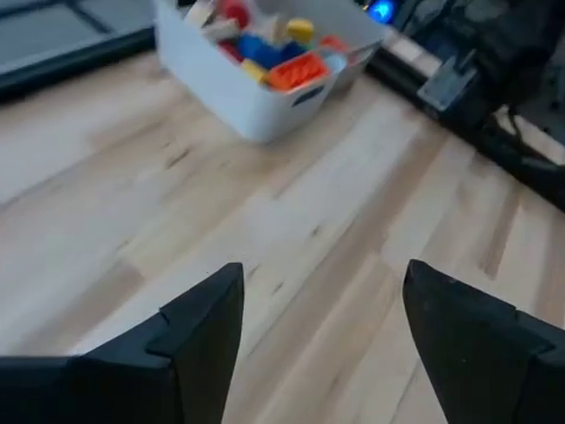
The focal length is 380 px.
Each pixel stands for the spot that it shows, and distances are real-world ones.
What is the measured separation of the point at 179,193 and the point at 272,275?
118 millimetres

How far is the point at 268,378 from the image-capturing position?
29.2 centimetres

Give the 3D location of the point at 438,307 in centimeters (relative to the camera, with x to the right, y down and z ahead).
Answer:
(3.5, 2.2, 8.5)

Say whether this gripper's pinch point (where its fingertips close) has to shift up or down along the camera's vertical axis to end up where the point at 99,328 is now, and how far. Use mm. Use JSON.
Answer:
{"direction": "down", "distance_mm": 64}

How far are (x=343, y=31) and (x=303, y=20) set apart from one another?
0.073 metres

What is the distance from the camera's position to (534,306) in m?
0.427

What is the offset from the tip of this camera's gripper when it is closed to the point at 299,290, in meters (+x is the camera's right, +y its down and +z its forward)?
(0.004, 0.051, 0.236)

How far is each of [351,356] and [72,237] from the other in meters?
0.252

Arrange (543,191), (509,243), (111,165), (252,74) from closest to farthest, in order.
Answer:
(111,165)
(252,74)
(509,243)
(543,191)

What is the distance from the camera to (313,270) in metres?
0.363

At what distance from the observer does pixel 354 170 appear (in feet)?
1.527

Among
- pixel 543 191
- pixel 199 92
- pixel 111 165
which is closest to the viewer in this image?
pixel 111 165

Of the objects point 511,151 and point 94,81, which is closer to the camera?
point 94,81

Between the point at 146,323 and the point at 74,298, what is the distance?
252mm

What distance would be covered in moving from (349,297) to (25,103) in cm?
36.2

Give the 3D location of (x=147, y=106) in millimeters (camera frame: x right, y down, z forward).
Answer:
(-147, -115, 418)

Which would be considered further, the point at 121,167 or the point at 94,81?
the point at 94,81

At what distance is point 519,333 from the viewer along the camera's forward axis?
0.211ft

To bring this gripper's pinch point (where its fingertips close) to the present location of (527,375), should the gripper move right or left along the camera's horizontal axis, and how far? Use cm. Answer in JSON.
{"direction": "right", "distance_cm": 2.7}

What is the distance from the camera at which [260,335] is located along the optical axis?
0.310 metres

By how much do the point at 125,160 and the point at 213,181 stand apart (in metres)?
0.086

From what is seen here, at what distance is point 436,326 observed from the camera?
0.086 metres

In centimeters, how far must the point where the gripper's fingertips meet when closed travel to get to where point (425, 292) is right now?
2.9

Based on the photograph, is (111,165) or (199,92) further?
(199,92)

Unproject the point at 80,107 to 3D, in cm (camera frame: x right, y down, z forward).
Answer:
(-20.4, -10.5, 38.7)

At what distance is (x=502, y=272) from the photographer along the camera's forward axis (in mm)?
443

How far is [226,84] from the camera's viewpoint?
396 mm
